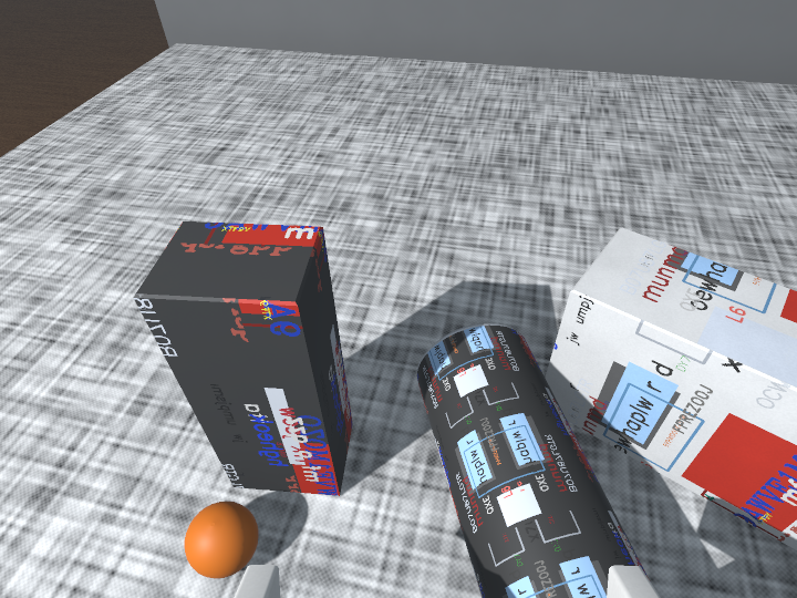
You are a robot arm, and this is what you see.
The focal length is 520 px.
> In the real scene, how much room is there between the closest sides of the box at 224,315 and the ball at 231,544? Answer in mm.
13
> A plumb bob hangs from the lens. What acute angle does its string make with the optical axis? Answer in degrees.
46
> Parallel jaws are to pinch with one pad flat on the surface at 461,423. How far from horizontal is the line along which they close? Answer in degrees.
44
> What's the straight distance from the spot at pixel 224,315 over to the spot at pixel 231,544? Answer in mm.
94
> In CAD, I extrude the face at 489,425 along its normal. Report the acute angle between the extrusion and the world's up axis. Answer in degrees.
24
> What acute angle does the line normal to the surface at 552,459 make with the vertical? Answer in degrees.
13
